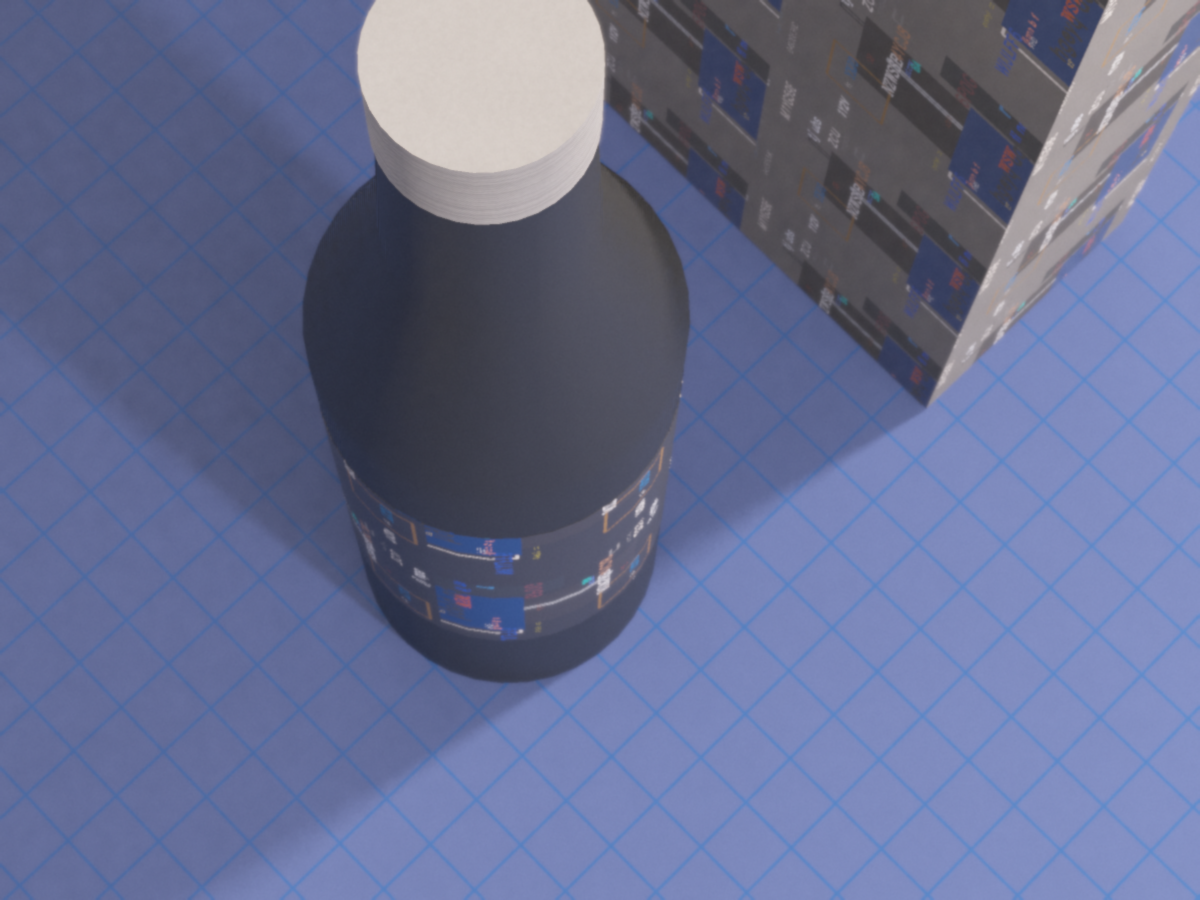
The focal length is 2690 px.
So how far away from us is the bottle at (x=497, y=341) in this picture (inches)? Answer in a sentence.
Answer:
The range from the camera to the bottle at (x=497, y=341) is 14.8 inches.
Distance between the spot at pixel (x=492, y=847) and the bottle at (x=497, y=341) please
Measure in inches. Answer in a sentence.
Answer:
The actual distance between the spot at pixel (x=492, y=847) and the bottle at (x=497, y=341) is close to 7.1 inches.
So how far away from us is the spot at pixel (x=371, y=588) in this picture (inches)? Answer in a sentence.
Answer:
Looking through the camera, the spot at pixel (x=371, y=588) is about 21.3 inches away.
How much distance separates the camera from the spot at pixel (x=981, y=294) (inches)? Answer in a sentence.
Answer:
The spot at pixel (x=981, y=294) has a depth from the camera of 19.4 inches.
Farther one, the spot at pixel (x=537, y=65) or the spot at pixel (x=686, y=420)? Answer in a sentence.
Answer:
Of the spot at pixel (x=537, y=65) and the spot at pixel (x=686, y=420), the camera is farther from the spot at pixel (x=686, y=420).
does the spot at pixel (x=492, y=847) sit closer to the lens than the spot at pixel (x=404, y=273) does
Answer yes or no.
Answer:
no
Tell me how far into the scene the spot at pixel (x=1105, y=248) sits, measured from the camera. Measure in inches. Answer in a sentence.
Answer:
Looking through the camera, the spot at pixel (x=1105, y=248) is about 22.3 inches away.
